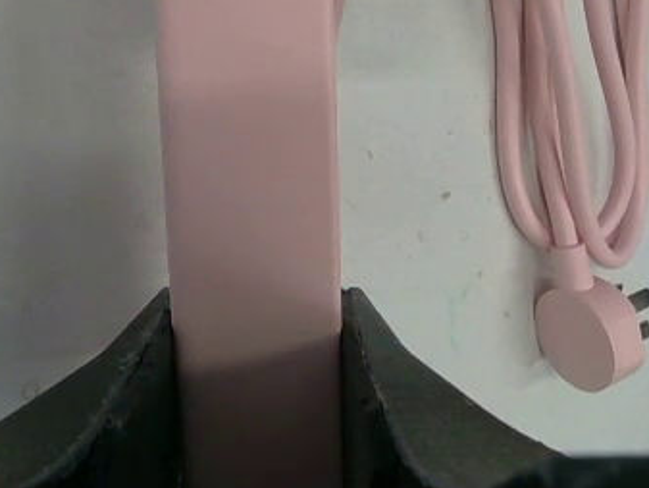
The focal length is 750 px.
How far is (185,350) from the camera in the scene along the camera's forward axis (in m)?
0.116

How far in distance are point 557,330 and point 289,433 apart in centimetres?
16.6

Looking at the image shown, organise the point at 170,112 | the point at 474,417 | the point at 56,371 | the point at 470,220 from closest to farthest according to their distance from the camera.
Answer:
the point at 474,417 < the point at 170,112 < the point at 56,371 < the point at 470,220

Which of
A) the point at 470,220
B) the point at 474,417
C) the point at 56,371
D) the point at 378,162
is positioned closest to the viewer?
the point at 474,417

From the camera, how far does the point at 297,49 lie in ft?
0.351

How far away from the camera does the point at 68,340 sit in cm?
18.1

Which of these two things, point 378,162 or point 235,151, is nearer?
point 235,151

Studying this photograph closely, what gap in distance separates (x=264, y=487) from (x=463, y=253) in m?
0.142

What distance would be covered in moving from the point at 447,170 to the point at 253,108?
0.460 ft

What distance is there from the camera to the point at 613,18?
26.2 cm

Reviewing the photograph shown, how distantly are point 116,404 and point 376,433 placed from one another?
0.031 m

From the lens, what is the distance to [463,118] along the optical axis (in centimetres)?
24.0

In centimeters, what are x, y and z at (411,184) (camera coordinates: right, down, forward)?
(2.7, -1.9, 23.2)

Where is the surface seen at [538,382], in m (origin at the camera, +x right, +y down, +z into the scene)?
(0.077, 0.049, 0.277)

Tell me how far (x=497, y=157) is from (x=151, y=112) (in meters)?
0.121

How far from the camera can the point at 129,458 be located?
0.310ft

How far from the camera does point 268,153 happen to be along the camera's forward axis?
11.0cm

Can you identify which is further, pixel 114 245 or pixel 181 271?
pixel 114 245

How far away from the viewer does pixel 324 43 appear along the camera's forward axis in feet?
0.352

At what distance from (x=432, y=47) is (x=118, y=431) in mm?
174

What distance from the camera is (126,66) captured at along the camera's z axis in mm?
178

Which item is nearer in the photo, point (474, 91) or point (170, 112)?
point (170, 112)

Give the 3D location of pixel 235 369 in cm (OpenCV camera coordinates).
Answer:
(-1.4, 1.9, 11.7)
